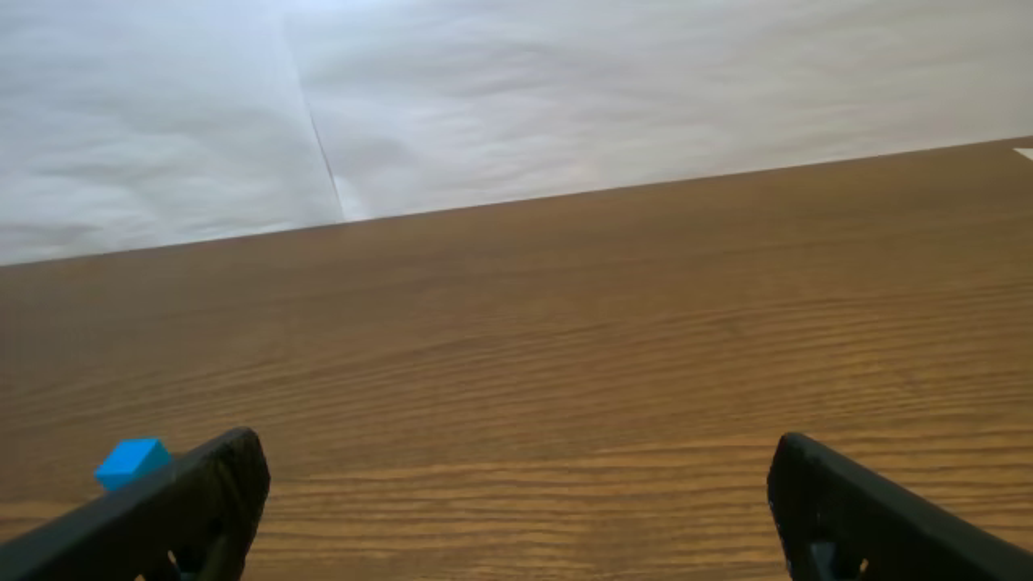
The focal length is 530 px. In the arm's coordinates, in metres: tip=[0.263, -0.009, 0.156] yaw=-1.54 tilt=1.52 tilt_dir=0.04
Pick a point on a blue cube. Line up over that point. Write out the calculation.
Blue cube: at (131, 462)
Spot straight below the gripper: below the image
Offset right in the image ≈ -0.257 m
Offset up in the image ≈ 0.145 m
Image right, in the arm's axes = (cos(yaw), sin(yaw)) = (cos(-1.54), sin(-1.54)) = (0.031, -1.000)
Image up, in the arm's axes = (-sin(yaw), cos(yaw)) = (1.000, 0.031)
Move = offset right · image right + offset up · image up = -0.257 · (0.031, -1.000) + 0.145 · (1.000, 0.031) = (0.137, 0.261) m
New position = tip + move = (0.263, -0.009) + (0.137, 0.261) = (0.400, 0.252) m
Distance to move = √(0.137² + 0.261²) = 0.295 m
Already lined up (within 0.02 m)? 0.295 ≥ 0.02, so no
